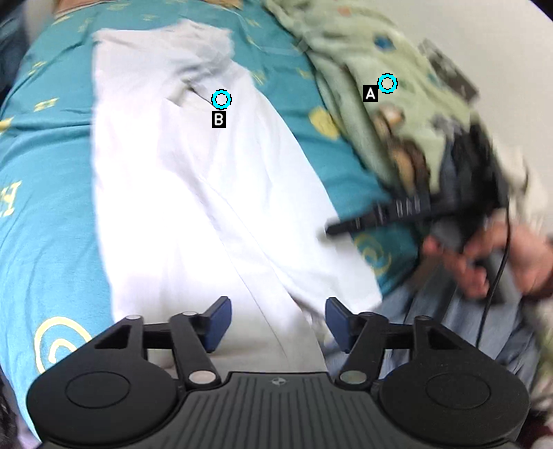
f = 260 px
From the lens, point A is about 37.7 centimeters away.
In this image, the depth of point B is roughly 31.3 centimeters.
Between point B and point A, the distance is 30.0 centimeters.
